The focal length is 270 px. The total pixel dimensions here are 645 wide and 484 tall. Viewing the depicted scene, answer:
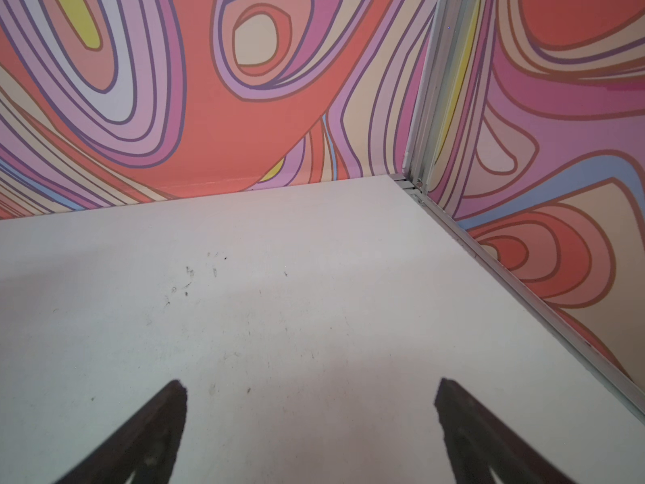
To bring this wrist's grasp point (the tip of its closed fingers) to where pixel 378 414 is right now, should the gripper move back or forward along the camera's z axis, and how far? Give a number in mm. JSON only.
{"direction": "forward", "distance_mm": 91}

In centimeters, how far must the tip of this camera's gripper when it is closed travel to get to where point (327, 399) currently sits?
10.9

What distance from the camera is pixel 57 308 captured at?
0.779ft

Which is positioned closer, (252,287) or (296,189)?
(252,287)

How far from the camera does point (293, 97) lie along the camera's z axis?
393mm

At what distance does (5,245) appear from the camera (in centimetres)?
30.5

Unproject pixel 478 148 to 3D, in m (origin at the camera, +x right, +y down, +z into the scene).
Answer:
(0.199, -0.112, 0.358)

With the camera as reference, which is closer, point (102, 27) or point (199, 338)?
point (199, 338)

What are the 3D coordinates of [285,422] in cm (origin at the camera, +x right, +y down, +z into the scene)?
(-2.5, 11.1, 17.7)

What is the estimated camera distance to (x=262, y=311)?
245 mm

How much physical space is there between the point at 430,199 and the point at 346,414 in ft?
1.168

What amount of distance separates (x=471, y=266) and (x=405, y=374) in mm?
157

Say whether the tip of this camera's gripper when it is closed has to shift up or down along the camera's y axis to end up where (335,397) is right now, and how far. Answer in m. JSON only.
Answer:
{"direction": "down", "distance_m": 0.052}

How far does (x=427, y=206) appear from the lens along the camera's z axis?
17.05 inches

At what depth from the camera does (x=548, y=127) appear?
0.275 m

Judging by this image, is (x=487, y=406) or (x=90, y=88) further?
(x=90, y=88)

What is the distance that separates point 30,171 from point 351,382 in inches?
19.43

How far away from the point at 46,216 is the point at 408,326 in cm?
48.0

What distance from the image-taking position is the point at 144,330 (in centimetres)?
22.4

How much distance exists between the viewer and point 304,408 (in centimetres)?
18.5

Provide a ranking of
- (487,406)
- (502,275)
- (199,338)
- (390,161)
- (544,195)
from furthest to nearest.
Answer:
1. (390,161)
2. (502,275)
3. (544,195)
4. (199,338)
5. (487,406)

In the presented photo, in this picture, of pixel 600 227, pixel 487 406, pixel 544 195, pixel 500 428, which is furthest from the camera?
pixel 544 195

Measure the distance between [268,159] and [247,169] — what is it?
37 mm

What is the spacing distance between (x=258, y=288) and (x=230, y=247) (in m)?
0.074

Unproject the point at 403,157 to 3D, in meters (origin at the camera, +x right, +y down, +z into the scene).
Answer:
(0.139, -0.138, 0.481)

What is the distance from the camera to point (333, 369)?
0.682 ft

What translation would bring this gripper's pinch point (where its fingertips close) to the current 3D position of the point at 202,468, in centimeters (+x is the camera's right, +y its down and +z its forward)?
(-6.7, 7.4, 6.1)
